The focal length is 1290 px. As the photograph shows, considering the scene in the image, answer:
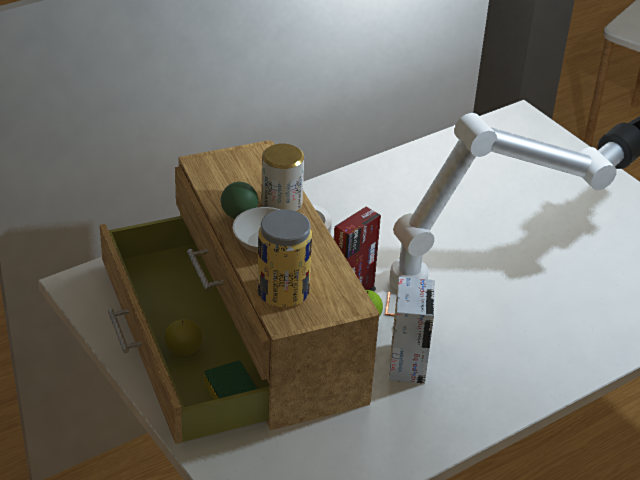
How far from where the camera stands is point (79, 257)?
272.0 centimetres

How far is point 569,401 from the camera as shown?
2.262m

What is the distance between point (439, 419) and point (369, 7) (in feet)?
3.328

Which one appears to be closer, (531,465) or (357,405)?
(357,405)

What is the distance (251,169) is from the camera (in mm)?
2400

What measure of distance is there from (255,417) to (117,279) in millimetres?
396

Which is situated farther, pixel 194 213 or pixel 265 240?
pixel 194 213

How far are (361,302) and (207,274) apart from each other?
1.461 feet

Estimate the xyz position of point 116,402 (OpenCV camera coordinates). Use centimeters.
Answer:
(-48.1, 38.4, 304.4)

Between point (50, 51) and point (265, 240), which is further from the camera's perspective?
point (50, 51)

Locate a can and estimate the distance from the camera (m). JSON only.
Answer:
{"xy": [282, 177], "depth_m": 2.238}

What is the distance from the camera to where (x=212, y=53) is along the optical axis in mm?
2622

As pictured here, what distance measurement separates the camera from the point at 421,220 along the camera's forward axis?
7.817 ft

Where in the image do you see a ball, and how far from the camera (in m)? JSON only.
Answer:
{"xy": [238, 198], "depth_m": 2.237}

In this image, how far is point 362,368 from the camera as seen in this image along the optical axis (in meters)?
2.168

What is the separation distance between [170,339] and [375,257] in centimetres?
42.9

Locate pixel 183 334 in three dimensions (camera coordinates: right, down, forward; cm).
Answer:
(-23.9, 16.5, 225.2)

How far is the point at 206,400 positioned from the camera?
2.209 meters

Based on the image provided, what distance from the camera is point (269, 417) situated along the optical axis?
2164mm
